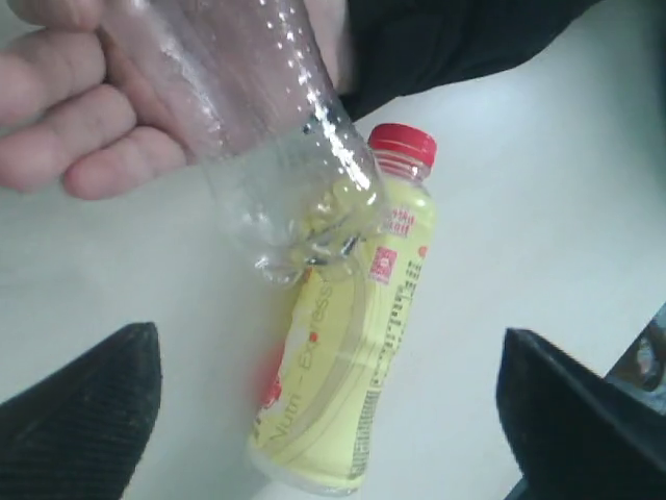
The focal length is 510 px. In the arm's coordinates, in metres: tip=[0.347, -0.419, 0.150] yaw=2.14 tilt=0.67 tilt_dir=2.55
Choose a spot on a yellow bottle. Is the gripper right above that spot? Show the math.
Yellow bottle: pixel (354, 354)
Spot straight below the gripper: (138, 263)
Gap right in the picture ≈ 0.085 m
Gap up in the picture ≈ -0.046 m
Picture right, in the arm's axes = (cos(yaw), sin(yaw)) = (cos(2.14), sin(2.14)) = (-0.539, 0.842)
Picture up, in the arm's axes = (-sin(yaw), cos(yaw)) = (-0.842, -0.539)
Move = gap right × picture right + gap up × picture up = 0.085 × (-0.539, 0.842) + (-0.046) × (-0.842, -0.539) = (-0.007, 0.096) m
Target = tip + move = (0.347, -0.419) + (-0.007, 0.096) = (0.340, -0.323) m
Length of the move = √((-0.007)² + 0.096²) = 0.096 m
Lined up (within 0.02 m)? 0.096 ≥ 0.02, so no
